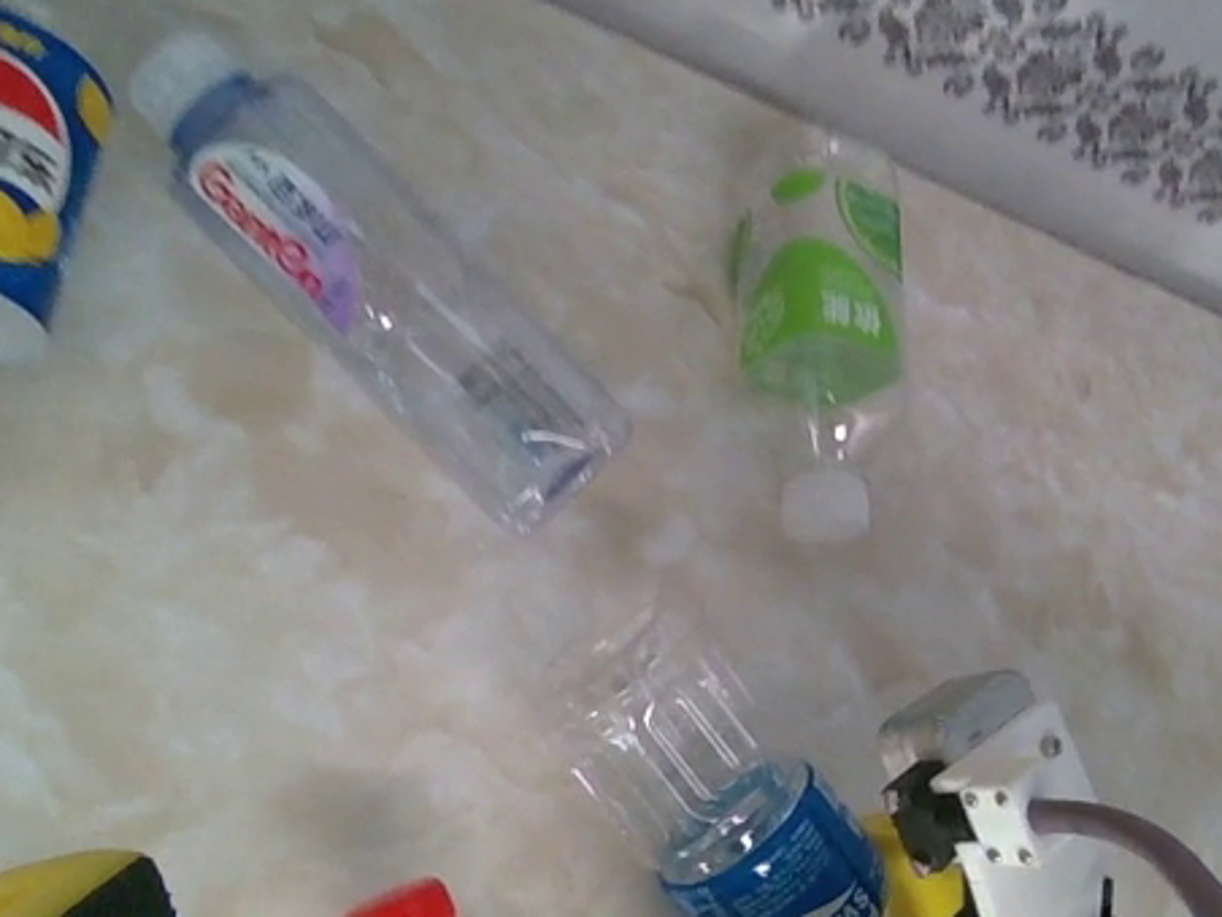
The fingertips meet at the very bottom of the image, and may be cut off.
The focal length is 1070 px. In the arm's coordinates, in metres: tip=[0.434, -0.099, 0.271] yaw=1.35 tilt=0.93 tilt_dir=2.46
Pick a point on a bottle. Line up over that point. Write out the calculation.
Bottle: at (282, 185)
Going straight down, the gripper lands at: (240, 908)
Offset right in the picture ≈ -0.024 m, ignoring height (the point only appears right of the landing spot because of the viewpoint)
Offset up in the picture ≈ 0.199 m
Picture right, in the arm's axes = (cos(yaw), sin(yaw)) = (cos(1.35), sin(1.35)) = (0.219, 0.976)
Picture up, in the arm's axes = (-sin(yaw), cos(yaw)) = (-0.976, 0.219)
Move = offset right × picture right + offset up × picture up = -0.024 × (0.219, 0.976) + 0.199 × (-0.976, 0.219) = (-0.199, 0.020) m
Target = tip + move = (0.434, -0.099) + (-0.199, 0.020) = (0.235, -0.079) m
Distance to move = √((-0.199)² + 0.020²) = 0.200 m
Lined up before moving (within 0.02 m)? 0.200 ≥ 0.02, so no
